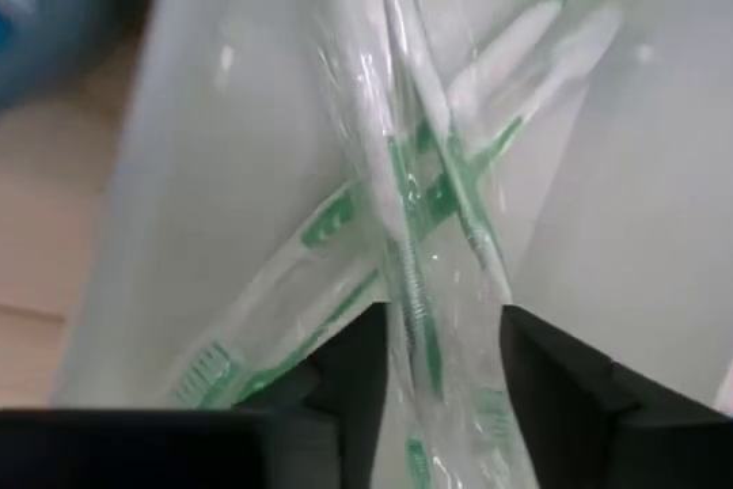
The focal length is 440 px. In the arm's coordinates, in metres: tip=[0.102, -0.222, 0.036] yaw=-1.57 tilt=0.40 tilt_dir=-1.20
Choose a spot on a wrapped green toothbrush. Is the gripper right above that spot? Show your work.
Wrapped green toothbrush: pixel (411, 272)
Spot straight below the gripper: (407, 289)
Gap right in the image ≈ 0.001 m
Gap up in the image ≈ 0.005 m
Image right, in the arm's axes = (cos(yaw), sin(yaw)) = (cos(-1.57), sin(-1.57)) = (0.001, -1.000)
Image up, in the arm's axes = (-sin(yaw), cos(yaw)) = (1.000, 0.001)
Move = gap right × image right + gap up × image up = 0.001 × (0.001, -1.000) + 0.005 × (1.000, 0.001) = (0.005, -0.001) m
Goal = tip + move = (0.102, -0.222) + (0.005, -0.001) = (0.107, -0.223) m
Distance to move = √(0.005² + (-0.001)²) = 0.005 m
Lined up (within 0.02 m)? 0.005 < 0.02, so yes
